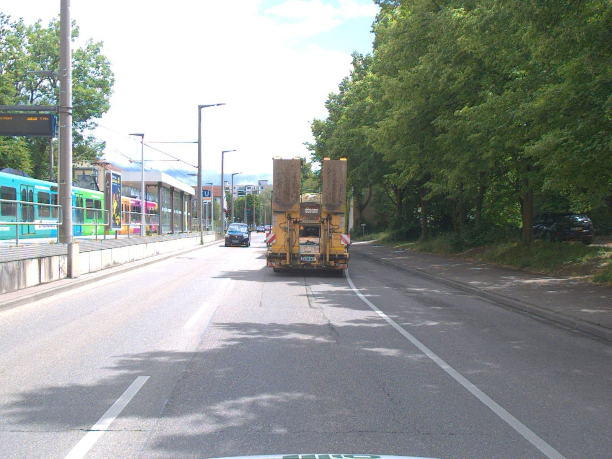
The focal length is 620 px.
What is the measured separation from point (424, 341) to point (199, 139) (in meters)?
37.6

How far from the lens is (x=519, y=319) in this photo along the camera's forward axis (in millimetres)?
10751

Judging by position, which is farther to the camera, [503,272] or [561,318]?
[503,272]

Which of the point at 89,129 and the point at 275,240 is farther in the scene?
the point at 89,129

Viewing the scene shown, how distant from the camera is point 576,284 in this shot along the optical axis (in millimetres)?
14826

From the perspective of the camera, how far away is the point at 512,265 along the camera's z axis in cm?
2047

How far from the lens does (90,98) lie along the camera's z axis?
52405mm

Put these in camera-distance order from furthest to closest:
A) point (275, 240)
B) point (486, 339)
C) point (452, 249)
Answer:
point (452, 249) > point (275, 240) > point (486, 339)

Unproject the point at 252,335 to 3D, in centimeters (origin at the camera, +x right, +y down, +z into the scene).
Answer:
(-76, 142, 870)

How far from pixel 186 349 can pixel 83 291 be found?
695 centimetres

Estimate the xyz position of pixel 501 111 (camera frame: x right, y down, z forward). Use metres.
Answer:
(4.84, -2.79, 15.32)

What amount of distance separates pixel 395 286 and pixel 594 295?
505 cm

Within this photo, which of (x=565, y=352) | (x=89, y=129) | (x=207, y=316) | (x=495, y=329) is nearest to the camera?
(x=565, y=352)

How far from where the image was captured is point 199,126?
4405 cm

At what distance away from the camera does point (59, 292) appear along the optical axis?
13.0 metres

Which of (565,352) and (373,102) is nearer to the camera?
(565,352)

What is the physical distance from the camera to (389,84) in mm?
20737

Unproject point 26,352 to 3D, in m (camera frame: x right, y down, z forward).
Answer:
(-3.25, 1.37, 7.17)

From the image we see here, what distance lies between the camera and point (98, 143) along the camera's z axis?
50.1 meters

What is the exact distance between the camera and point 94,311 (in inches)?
416

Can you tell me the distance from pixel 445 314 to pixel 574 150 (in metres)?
4.00

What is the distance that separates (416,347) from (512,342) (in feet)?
4.78

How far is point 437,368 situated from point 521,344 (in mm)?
2179
